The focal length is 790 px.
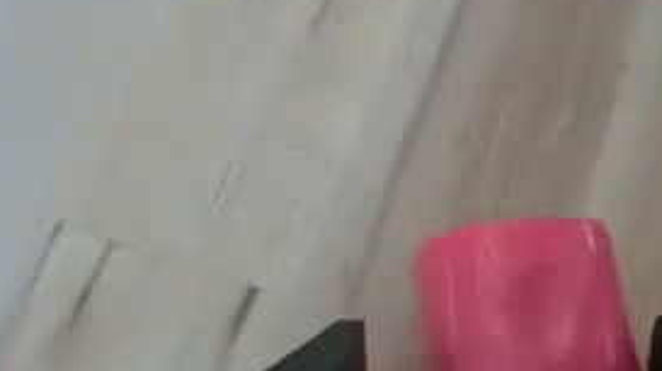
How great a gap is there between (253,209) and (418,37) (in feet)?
0.156

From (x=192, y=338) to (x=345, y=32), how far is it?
2.61 inches

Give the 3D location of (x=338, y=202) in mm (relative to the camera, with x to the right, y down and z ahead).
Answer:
(2, 3, 144)

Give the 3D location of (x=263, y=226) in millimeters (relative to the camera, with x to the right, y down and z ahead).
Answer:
(-12, 7, 143)

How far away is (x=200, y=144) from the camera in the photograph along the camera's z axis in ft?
0.498

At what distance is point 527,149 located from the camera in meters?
0.144

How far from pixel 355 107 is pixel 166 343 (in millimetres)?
55

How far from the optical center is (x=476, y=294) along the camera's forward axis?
0.105 m

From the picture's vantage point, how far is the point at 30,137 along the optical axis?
15.6 cm

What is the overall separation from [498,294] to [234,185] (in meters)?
0.061

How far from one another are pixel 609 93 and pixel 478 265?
6.1 centimetres

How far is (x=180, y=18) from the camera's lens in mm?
164

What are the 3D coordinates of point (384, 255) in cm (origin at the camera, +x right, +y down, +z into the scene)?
(1.0, 1.2, 13.9)

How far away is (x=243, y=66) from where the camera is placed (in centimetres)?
15.8

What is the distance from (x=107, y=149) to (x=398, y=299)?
2.42 inches

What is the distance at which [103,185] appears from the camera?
15.0 cm

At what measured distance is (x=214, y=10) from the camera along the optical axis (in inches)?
6.48

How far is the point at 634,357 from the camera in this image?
10.0cm
